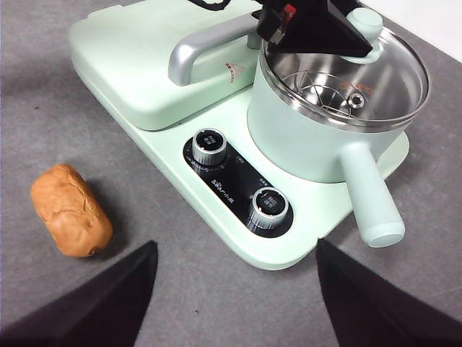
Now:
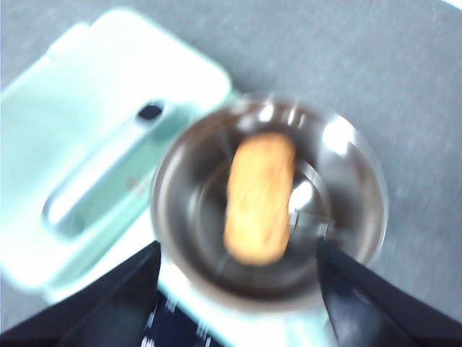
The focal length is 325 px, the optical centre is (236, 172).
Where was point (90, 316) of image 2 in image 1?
on the gripper
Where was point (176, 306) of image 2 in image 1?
[245, 160]
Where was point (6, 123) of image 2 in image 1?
[138, 20]
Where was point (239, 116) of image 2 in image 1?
hidden
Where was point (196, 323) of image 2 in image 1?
[260, 173]
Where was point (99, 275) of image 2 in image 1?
[185, 130]
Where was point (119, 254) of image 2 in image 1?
[202, 122]
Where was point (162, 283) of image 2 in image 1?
[234, 144]
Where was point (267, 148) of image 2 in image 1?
hidden
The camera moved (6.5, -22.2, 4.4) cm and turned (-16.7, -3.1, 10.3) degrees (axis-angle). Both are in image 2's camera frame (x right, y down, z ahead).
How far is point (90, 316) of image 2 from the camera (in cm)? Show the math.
In image 1: it moves with the camera, so can't triangulate
Depth by eye ≈ 7.6 cm
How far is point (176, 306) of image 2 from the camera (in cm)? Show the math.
In image 1: (245, 160)
Lens distortion: small
With the camera's turn undone = (245, 160) rotated by (16.7, 3.1, -10.3) degrees = (252, 58)
Parallax in y = 58 - 306 = -248 px
Pixels from centre = 58 - 172 = -114 px
Depth = (focal length × move down - pixels from centre × move ahead) / parallax = (325 × (-22.2) - (-114) × 4.4) / (-248) = (-7215 - (-501.6)) / (-248) = -6713.4 / (-248) = 27.1 cm
